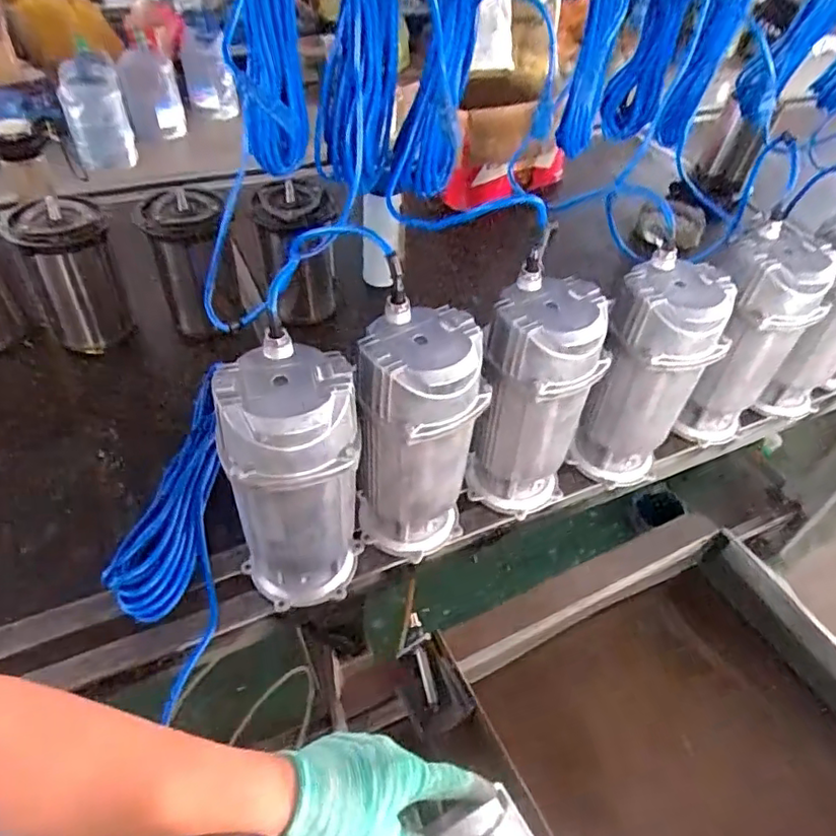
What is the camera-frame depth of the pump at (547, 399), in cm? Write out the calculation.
Opposite edges: (576, 278), (482, 504)
Real size parallel to the image plane ≈ 29.6 cm
Size in the image = sqrt((576 - 482)^2 + (504 - 278)^2) = 245 px
Focal length ≈ 610 px
Depth = focal length * real size / size in the image = 610 * 29.6 / 245 = 73.7 cm
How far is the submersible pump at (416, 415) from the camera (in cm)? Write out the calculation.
Opposite edges: (416, 306), (416, 559)
Real size parallel to the image plane ≈ 28.6 cm
Size in the image = 559 - 306 = 253 px
Depth = focal length * real size / size in the image = 610 * 28.6 / 253 = 69.0 cm
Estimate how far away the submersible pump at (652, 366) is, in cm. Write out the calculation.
Opposite edges: (673, 249), (605, 483)
Real size parallel to the image plane ≈ 31.2 cm
Size in the image = sqrt((673 - 605)^2 + (483 - 249)^2) = 244 px
Depth = focal length * real size / size in the image = 610 * 31.2 / 244 = 78.0 cm
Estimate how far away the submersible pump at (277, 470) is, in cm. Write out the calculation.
Opposite edges: (281, 329), (313, 605)
Real size parallel to the image plane ≈ 28.9 cm
Size in the image = sqrt((313 - 281)^2 + (605 - 329)^2) = 278 px
Depth = focal length * real size / size in the image = 610 * 28.9 / 278 = 63.4 cm
